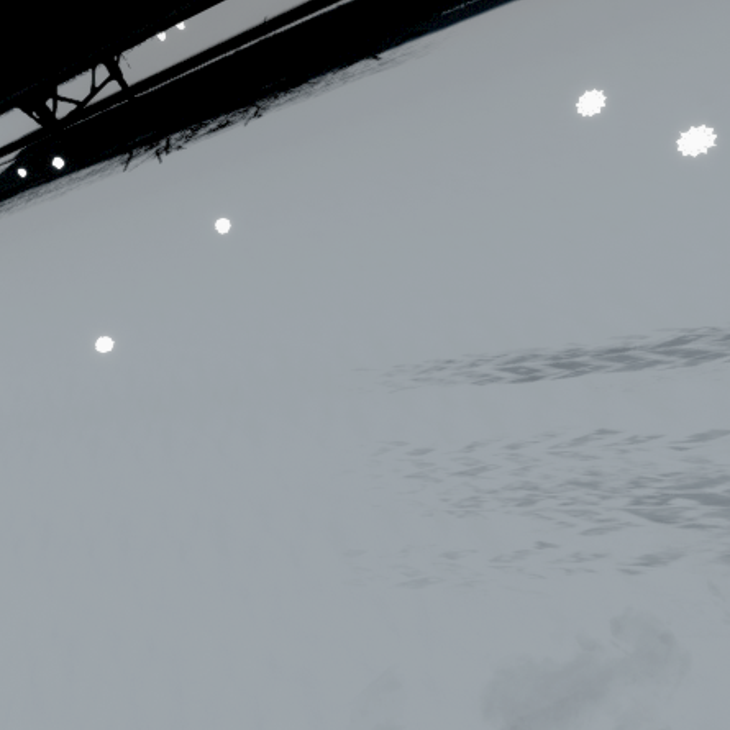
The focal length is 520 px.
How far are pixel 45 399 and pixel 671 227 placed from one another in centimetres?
437

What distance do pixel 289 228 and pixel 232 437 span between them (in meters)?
2.17

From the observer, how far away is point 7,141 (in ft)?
38.0

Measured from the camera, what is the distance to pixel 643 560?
1912mm

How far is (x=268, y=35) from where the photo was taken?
9452mm

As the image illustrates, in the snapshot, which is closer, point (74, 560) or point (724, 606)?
point (724, 606)

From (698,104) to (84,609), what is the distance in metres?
4.69

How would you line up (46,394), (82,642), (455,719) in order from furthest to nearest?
(46,394) → (82,642) → (455,719)

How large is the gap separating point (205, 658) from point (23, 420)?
2.80m

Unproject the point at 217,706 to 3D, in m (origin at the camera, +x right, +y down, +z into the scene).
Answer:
(-0.59, 1.37, 1.96)

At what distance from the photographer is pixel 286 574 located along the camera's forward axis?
88.9 inches

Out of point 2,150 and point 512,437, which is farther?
point 2,150

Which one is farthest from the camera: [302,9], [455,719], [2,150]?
[2,150]

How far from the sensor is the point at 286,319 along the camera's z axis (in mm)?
3613

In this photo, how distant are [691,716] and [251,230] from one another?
14.1 feet

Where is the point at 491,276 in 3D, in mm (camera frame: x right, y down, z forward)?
(707, -501, 3203)

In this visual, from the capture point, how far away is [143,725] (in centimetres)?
197

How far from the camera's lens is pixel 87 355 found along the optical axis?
4.19m

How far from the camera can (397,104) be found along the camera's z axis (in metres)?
5.45

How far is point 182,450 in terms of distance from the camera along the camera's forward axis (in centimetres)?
303

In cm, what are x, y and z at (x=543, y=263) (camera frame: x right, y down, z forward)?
(97, -56, 313)

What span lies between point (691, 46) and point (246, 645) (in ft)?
16.0

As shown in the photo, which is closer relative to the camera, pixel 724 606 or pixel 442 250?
pixel 724 606
